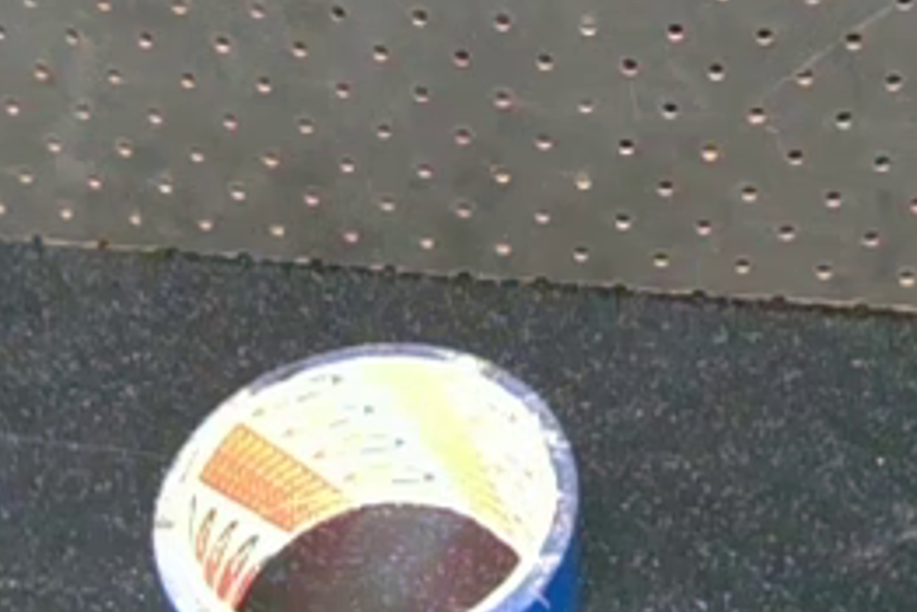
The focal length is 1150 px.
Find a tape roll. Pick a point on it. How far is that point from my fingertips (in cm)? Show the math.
Where the fingertips would meet: pixel (529, 517), depth ≈ 9.9 cm
Tape roll: pixel (365, 526), depth ≈ 29.5 cm
Ahead = object depth - fingertip depth = 29.5 - 9.9 = 19.6 cm
Right of the fingertips ≈ -4.2 cm
Down from the fingertips ≈ 6.3 cm
Straight-line distance = √(ahead² + right² + down²) = √(19.6² + (-4.2)² + 6.3²) = 21.0 cm
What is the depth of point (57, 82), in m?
0.38
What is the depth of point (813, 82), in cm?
33.6
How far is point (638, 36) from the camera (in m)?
0.34
